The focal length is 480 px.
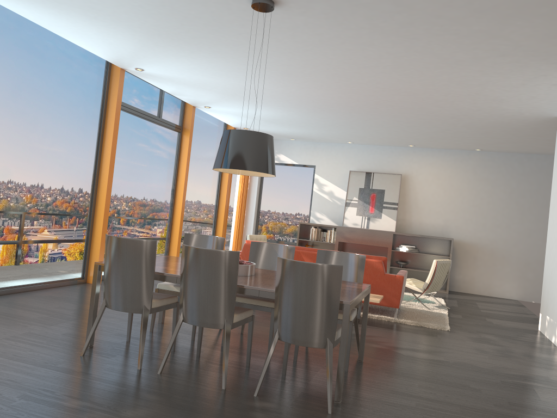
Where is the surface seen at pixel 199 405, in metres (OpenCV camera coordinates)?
(-0.50, 1.28, 3.07)

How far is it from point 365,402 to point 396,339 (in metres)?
2.15

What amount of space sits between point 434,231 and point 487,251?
3.87 ft

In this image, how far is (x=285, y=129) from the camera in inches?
414

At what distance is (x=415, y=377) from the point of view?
414cm

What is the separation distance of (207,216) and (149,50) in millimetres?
5022

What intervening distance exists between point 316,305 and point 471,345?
3.17 m

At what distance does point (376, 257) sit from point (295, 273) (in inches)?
139

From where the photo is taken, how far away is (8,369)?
11.0 feet

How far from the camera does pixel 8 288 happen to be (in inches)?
225

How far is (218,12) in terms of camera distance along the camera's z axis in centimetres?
465

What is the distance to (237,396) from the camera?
329cm

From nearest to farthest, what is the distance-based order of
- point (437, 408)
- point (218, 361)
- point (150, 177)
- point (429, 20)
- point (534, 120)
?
point (437, 408)
point (218, 361)
point (429, 20)
point (534, 120)
point (150, 177)

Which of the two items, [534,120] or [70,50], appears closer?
[70,50]

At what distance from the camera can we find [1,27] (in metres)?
5.31

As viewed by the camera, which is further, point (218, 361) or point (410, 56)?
point (410, 56)

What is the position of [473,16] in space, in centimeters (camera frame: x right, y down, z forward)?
(169, -163, 418)

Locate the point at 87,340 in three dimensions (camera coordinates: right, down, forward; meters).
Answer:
(-1.50, 1.07, 3.80)

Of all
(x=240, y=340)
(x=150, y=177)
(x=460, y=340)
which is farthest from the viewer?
(x=150, y=177)

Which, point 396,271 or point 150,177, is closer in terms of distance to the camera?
point 150,177

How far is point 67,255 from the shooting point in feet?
21.7

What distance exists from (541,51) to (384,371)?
3.46 m

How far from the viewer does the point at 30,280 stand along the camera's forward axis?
6034mm
